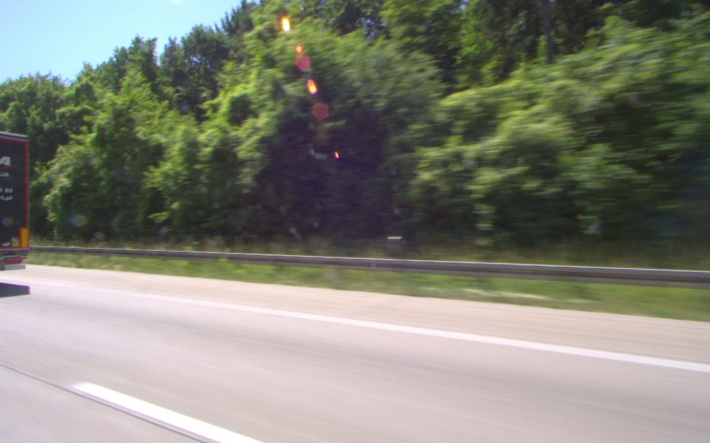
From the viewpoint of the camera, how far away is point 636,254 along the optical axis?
1125 cm

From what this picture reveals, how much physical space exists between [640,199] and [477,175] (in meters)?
4.33

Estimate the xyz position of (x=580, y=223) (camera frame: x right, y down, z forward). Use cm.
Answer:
(637, 5, 1205)

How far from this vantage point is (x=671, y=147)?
10.5 metres

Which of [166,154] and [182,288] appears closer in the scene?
[182,288]

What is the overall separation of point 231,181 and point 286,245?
147 inches

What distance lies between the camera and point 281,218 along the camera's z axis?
1785cm

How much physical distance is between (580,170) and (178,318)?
10.9 m

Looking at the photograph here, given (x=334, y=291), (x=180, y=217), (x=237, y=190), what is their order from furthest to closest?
(x=180, y=217)
(x=237, y=190)
(x=334, y=291)

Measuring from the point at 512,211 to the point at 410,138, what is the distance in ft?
14.9

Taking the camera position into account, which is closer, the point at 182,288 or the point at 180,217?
the point at 182,288

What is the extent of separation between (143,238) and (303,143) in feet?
37.3

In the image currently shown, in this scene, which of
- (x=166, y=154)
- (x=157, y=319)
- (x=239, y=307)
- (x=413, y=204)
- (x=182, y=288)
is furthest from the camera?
(x=166, y=154)

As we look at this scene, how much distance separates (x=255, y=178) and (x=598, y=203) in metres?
12.7

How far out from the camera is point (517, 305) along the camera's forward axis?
864 cm

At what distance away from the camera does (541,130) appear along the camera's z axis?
527 inches

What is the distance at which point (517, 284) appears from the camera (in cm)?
944

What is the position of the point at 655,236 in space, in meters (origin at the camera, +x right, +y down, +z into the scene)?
(7.67, 0.36, 10.89)

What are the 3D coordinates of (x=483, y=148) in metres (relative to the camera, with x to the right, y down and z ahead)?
(4.07, -2.24, 13.63)

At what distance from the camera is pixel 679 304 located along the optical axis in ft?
25.7

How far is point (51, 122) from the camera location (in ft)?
107

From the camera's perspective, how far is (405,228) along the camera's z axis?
14742 mm
